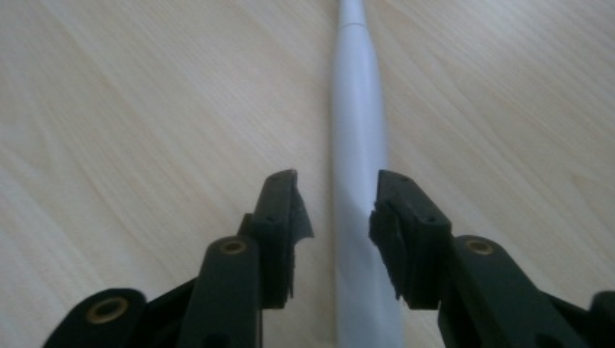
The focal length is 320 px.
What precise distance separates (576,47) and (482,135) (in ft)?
0.317

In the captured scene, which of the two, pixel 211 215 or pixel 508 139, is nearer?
pixel 211 215

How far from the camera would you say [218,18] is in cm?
17.7

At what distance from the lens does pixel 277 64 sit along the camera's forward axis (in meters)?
0.173

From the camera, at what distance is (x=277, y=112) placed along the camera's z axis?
0.545 ft

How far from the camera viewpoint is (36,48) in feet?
0.532

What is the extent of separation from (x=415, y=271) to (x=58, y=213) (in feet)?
0.510

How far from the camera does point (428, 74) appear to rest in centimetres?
18.1

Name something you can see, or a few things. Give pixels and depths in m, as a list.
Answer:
- toothbrush (358, 152): 0.146 m

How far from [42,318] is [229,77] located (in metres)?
0.138

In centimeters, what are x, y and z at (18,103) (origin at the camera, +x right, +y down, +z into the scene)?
(-14.2, -3.5, 15.4)

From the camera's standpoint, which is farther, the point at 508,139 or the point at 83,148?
the point at 508,139

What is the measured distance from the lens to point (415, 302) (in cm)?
7.7

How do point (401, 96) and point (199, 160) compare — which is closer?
point (199, 160)

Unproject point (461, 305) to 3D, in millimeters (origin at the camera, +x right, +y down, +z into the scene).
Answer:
(33, 27, 66)

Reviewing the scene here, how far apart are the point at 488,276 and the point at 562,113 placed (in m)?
0.178

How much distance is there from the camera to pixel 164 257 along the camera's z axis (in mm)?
143

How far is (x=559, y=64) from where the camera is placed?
0.634 feet
